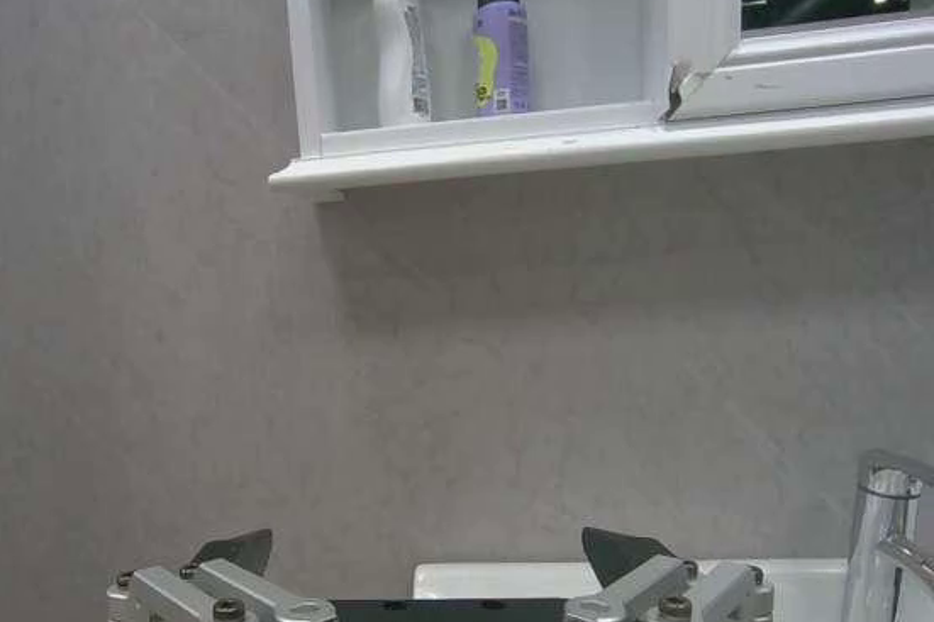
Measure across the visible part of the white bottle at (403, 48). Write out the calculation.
True span: about 3.6 cm
Opposite edges: (378, 50), (424, 48)
Apparent span = sqrt((424 - 378)^2 + (50 - 48)^2) = 46 px
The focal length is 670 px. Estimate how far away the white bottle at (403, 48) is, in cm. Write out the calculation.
Depth = focal length * true span / apparent span = 670 * 3.6 / 46 = 52.4 cm
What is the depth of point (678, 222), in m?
0.57
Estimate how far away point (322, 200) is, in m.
0.60
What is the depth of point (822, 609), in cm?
58.2
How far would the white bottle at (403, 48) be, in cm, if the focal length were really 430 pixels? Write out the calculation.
Depth = focal length * true span / apparent span = 430 * 3.6 / 46 = 33.7 cm
